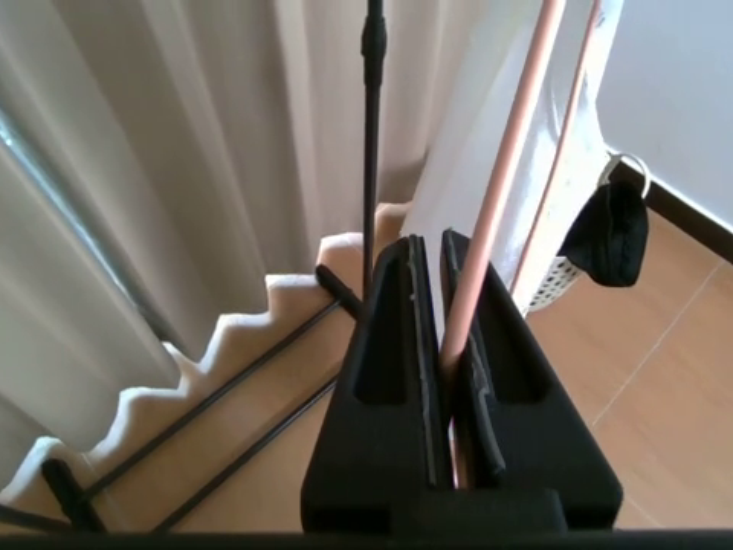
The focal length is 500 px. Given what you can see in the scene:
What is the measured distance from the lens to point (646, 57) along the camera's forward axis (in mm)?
1352

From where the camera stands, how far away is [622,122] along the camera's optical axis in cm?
152.0

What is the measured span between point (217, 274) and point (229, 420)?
0.350 metres

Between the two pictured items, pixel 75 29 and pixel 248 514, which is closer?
pixel 75 29

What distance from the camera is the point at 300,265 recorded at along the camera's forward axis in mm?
1342

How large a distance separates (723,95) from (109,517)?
1.810 meters

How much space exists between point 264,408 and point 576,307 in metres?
0.895

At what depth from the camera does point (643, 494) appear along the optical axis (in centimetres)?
109.6

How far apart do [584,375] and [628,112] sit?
83.2 cm

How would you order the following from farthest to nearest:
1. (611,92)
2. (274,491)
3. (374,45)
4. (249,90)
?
(611,92)
(274,491)
(249,90)
(374,45)

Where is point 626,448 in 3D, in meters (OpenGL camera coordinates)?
(0.631, -0.421, -1.160)

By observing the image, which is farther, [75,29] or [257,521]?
[257,521]

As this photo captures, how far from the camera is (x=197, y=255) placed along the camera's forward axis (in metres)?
1.101

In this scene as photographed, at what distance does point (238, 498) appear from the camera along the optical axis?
1081 millimetres

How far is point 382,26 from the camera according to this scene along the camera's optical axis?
61.5 centimetres

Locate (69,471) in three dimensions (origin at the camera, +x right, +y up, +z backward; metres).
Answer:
(-0.664, -0.440, -1.132)

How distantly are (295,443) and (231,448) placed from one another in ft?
0.483

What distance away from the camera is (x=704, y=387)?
1.249 meters

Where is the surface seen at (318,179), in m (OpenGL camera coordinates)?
(-0.113, 0.225, -1.179)

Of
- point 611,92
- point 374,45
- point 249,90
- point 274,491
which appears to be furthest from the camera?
point 611,92

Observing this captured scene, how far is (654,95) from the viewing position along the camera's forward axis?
139.7 centimetres

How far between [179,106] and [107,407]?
29.41 inches

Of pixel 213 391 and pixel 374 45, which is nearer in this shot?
pixel 374 45
